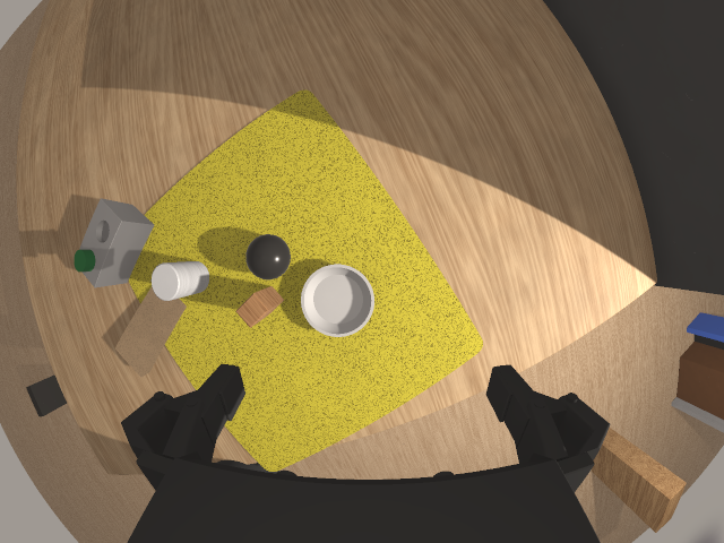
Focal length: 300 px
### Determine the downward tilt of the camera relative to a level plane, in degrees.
86

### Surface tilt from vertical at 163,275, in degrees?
90

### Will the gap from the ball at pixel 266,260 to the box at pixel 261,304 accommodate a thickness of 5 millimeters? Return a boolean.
True

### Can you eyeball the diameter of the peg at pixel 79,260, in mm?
24

